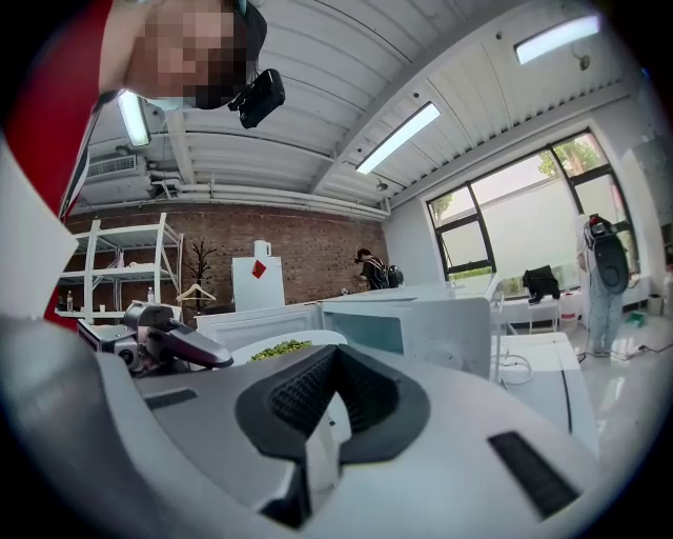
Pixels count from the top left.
For this image, determine the depth of the brick wall near [305, 259]. I need it in feet. Roughly is fine.
Answer:
8ft
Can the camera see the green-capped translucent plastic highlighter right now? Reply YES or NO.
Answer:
NO
Looking at this photo, what's the depth of the white cabinet near [257, 282], in feet? Roughly is fine.
Answer:
5ft
